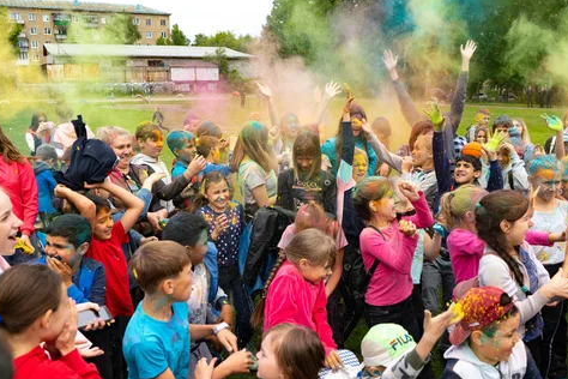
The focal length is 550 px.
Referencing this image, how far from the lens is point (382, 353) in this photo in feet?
9.06

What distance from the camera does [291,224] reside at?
174 inches

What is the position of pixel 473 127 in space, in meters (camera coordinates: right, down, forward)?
(2.76, -0.90, 7.86)

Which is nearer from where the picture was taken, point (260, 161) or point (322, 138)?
point (260, 161)

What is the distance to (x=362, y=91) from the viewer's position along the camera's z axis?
10122mm

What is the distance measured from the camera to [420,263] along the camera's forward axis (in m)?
4.65

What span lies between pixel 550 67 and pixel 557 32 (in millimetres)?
574

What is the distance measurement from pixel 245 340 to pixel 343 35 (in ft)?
21.5

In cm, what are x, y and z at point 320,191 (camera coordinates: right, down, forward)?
(34, 2, 501)

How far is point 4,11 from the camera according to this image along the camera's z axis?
14577 mm

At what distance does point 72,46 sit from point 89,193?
8.09 meters

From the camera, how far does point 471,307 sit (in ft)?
8.73

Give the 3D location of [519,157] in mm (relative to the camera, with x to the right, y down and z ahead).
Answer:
(3066, -414, 7008)

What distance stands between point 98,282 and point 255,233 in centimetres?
142

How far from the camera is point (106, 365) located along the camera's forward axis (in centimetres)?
361

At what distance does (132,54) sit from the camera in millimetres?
15846

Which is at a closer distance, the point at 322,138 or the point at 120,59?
the point at 322,138

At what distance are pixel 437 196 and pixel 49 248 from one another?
3.69m

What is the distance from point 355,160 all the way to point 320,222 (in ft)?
6.10

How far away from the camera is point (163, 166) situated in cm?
620

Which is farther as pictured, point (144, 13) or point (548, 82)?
point (144, 13)

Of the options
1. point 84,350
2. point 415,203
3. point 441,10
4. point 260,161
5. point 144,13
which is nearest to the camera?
point 84,350

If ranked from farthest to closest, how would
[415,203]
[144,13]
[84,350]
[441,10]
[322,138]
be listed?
[144,13]
[441,10]
[322,138]
[415,203]
[84,350]
